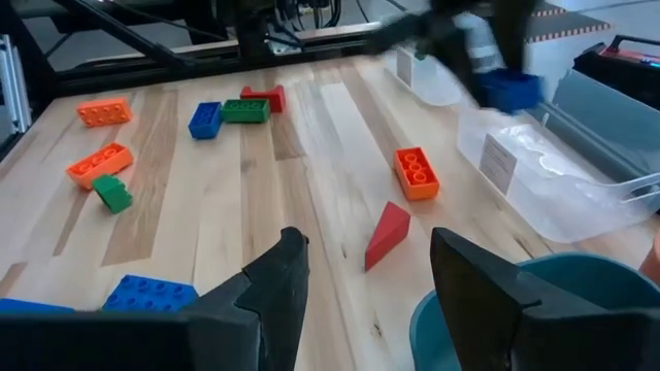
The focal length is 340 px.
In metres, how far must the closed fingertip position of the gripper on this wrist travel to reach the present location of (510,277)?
0.046

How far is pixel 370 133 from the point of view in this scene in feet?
1.491

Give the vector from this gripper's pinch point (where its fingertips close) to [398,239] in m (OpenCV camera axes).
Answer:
(0.047, 0.028, 0.204)

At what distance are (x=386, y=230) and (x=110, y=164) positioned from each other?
34.1 cm

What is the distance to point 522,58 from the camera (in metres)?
0.278

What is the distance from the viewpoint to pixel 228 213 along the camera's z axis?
14.05 inches

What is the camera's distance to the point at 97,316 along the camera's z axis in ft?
0.120

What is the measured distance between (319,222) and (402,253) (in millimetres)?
89

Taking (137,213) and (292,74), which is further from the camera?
(292,74)

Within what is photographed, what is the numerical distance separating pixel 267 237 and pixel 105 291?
0.148 m

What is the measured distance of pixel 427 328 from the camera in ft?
0.648

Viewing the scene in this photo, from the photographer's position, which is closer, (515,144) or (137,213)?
(137,213)

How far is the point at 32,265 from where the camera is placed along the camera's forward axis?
31.9 cm

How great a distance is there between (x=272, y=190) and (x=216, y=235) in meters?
0.080

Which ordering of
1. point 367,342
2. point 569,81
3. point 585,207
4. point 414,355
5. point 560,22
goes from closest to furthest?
point 414,355
point 367,342
point 585,207
point 569,81
point 560,22

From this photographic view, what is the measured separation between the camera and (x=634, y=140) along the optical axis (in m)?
0.340

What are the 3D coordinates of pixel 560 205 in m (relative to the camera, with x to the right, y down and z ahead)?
(0.191, 0.014, 0.285)

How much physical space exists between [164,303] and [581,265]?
0.293 m

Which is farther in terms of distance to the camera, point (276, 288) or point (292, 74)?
point (292, 74)

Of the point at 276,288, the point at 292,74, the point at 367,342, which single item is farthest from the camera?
the point at 292,74

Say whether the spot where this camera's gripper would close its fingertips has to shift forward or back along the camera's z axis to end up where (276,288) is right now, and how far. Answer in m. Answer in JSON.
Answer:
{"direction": "back", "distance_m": 0.036}

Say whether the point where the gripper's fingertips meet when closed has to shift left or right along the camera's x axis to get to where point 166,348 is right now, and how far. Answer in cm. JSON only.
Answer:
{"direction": "left", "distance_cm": 2.9}

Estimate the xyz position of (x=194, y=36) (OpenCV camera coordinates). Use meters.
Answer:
(-0.338, -0.364, 0.796)

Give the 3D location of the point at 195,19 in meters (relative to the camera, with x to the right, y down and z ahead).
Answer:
(-0.356, -0.429, 0.843)

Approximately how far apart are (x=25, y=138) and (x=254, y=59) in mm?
371

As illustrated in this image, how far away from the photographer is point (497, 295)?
0.225ft

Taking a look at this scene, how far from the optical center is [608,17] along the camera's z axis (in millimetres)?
3126
